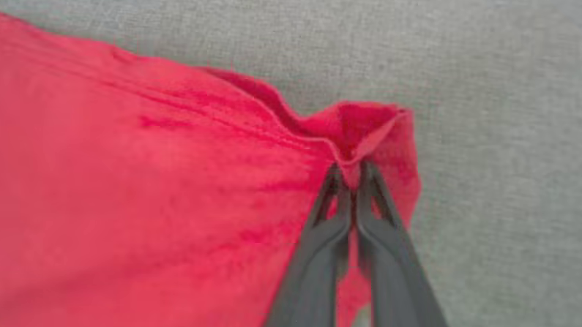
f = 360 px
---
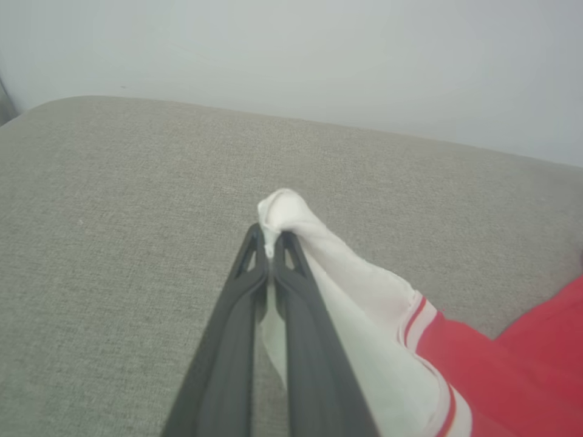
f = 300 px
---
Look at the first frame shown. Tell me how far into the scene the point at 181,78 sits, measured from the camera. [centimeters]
That's 19.1 centimetres.
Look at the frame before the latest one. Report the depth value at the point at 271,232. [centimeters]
17.6 centimetres.
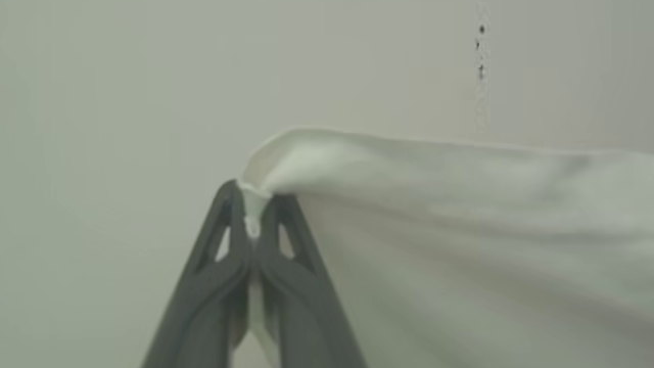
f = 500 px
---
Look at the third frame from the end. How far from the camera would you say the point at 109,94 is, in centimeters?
About 20.3 centimetres.
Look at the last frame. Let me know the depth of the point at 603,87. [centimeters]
Roughly 42.3 centimetres.
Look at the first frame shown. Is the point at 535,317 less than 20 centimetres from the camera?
Yes
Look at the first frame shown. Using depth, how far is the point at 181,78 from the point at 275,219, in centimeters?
About 8.6 centimetres.
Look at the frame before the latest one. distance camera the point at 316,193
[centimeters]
About 30.1 centimetres.
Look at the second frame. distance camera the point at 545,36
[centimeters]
The camera is 49.2 centimetres from the point at 545,36.
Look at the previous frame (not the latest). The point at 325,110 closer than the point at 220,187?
No
